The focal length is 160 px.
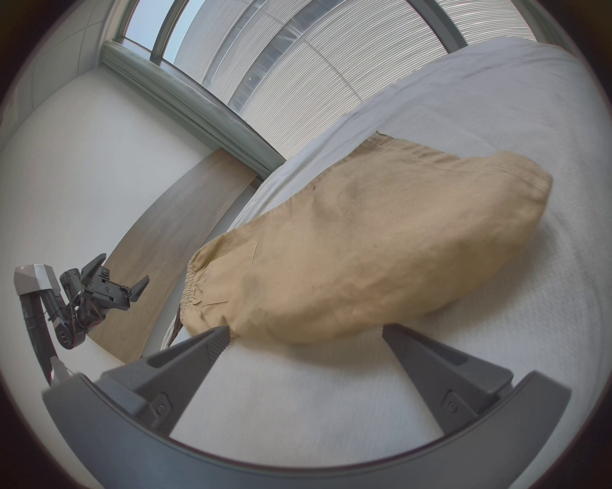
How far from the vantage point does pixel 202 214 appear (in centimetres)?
91.9

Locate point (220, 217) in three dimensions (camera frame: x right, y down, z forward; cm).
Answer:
(-55.0, -17.5, 98.9)

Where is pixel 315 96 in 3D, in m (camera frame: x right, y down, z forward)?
(0.063, -0.907, 0.802)

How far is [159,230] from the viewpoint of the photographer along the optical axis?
2.382 feet

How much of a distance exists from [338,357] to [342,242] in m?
0.070

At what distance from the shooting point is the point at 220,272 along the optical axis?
266 mm

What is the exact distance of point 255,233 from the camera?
0.301 meters

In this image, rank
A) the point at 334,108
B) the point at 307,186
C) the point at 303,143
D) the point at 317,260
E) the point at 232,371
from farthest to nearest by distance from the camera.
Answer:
the point at 303,143
the point at 334,108
the point at 307,186
the point at 232,371
the point at 317,260

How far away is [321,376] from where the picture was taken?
0.085m

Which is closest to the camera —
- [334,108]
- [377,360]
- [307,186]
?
[377,360]

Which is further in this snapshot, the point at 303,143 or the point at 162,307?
the point at 303,143

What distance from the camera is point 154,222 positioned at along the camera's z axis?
71.8 centimetres

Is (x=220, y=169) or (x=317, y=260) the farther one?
(x=220, y=169)

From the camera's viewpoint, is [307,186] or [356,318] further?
[307,186]

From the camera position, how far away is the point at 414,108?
0.197 meters

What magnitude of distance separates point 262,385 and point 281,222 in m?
0.204

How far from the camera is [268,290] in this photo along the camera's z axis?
0.386 ft

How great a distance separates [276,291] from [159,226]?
1.020m

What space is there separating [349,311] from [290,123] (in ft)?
4.124

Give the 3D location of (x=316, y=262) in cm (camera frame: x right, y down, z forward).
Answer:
(0.7, 1.1, 10.3)

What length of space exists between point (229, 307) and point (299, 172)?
0.432 meters

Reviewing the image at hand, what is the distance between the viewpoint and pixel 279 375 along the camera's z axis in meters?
0.106

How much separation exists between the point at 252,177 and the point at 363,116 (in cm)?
105.8
